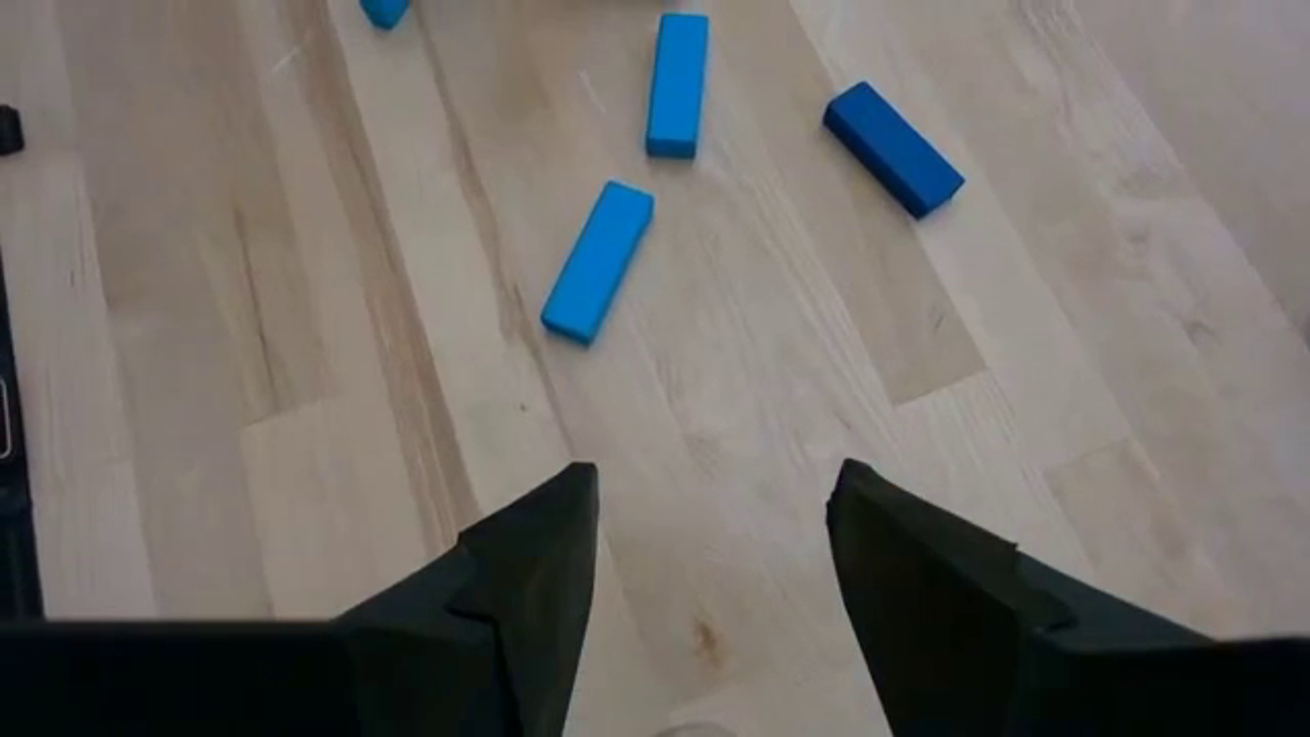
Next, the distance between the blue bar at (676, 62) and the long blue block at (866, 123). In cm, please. That's roughly 9.9 cm.
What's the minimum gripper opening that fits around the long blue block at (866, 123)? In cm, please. The long blue block at (866, 123): about 2.8 cm.
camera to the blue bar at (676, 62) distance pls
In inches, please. About 13.0 in.
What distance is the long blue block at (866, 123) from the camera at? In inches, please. Its depth is about 12.6 in.
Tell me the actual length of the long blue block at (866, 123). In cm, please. Estimated 7.2 cm.
